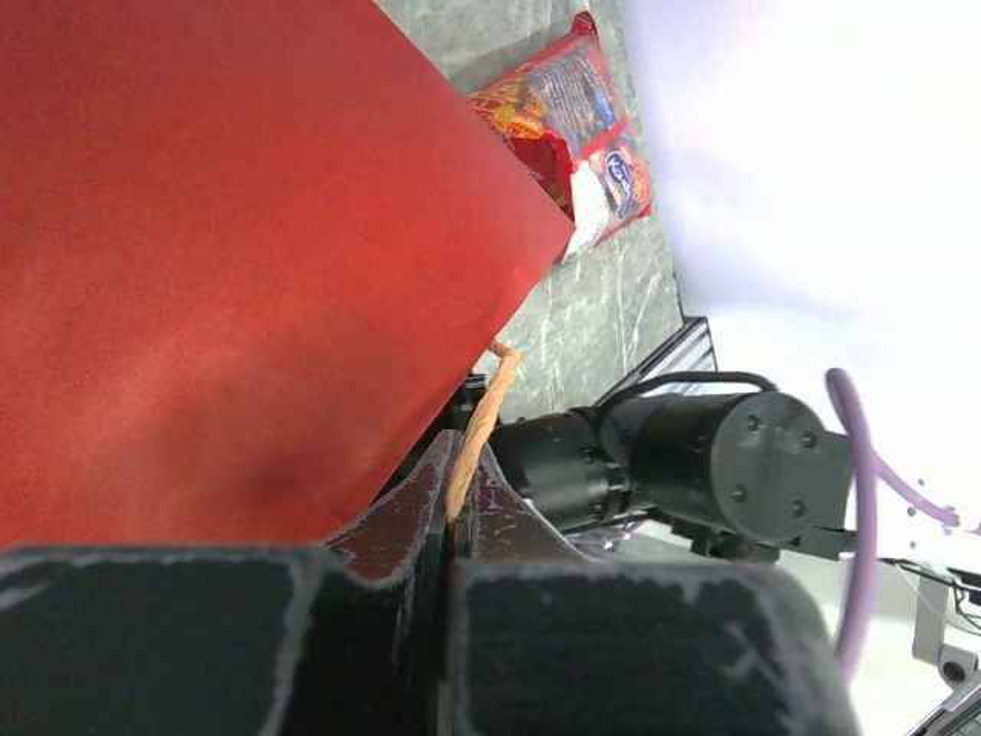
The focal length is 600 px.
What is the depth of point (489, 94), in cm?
48.1
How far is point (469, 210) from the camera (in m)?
0.196
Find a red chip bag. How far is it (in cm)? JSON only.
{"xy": [557, 111], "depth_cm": 50.2}
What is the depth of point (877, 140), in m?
0.611
